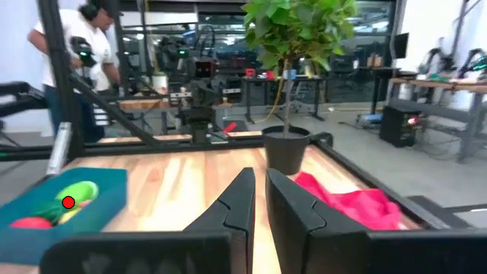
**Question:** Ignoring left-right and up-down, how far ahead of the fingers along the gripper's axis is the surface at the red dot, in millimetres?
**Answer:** approx. 259 mm

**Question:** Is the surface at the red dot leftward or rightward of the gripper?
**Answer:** left

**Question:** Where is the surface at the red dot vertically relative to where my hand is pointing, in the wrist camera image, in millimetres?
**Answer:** down by 197 mm

